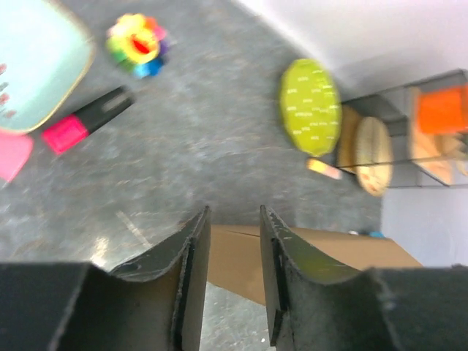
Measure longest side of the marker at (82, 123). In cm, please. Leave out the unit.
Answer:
10.6
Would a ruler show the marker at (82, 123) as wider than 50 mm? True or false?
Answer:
false
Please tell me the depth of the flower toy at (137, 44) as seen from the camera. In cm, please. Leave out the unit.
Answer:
33.9
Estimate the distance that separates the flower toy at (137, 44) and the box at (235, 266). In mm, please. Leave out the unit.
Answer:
281
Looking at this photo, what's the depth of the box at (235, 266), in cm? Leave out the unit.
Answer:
30.3
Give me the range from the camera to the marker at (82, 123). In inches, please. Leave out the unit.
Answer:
11.8
